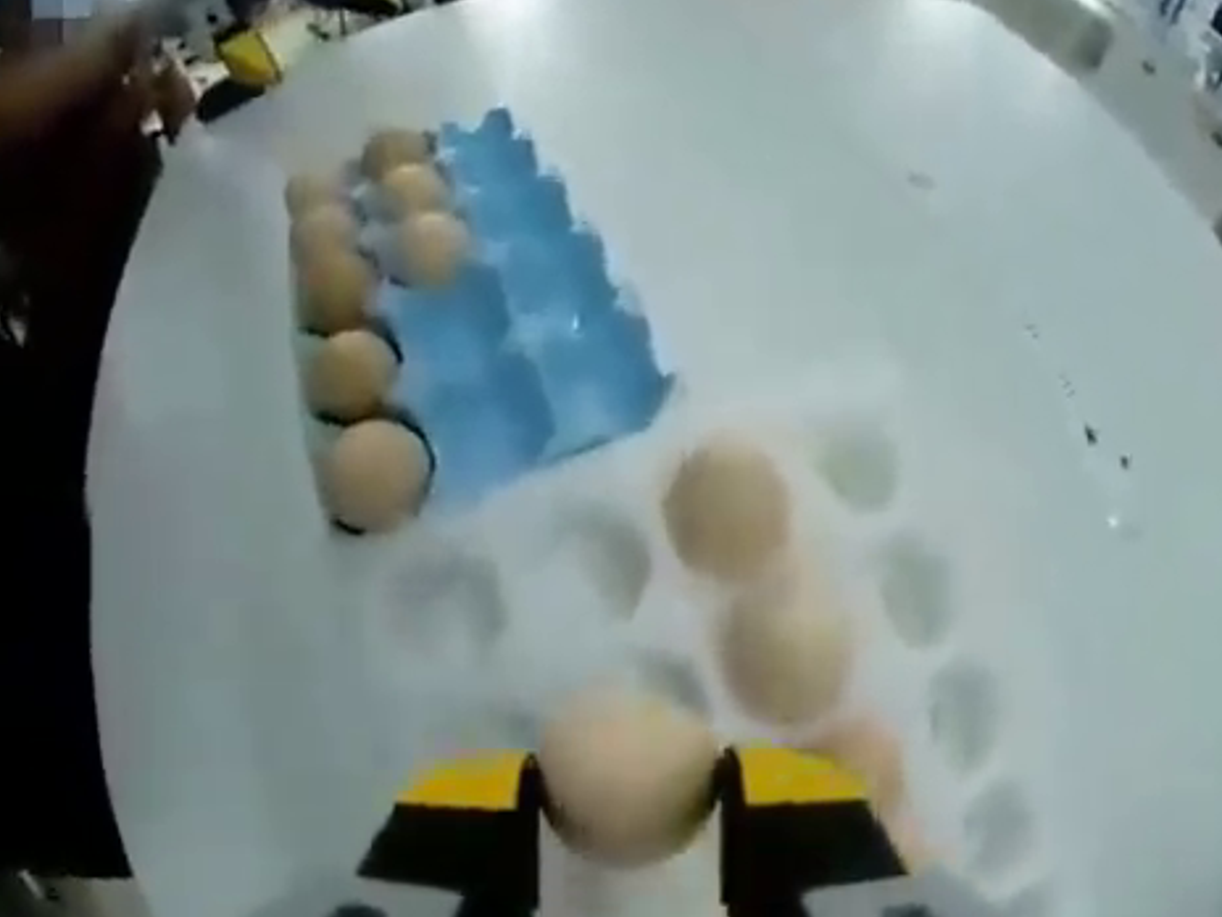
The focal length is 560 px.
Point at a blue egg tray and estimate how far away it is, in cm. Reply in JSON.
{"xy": [533, 370], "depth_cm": 20.1}
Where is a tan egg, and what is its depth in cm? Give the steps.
Location: (725, 501)
Edges: (680, 465), (773, 558)
Span in pixels = sqrt((773 - 680)**2 + (558 - 465)**2) = 132 px
True span ~ 4.3 cm
Distance from the camera = focal length * true span / span in pixels = 560 * 4.3 / 132 = 18.2 cm
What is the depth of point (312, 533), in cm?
20.9
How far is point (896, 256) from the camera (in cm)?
26.7
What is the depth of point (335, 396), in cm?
18.6
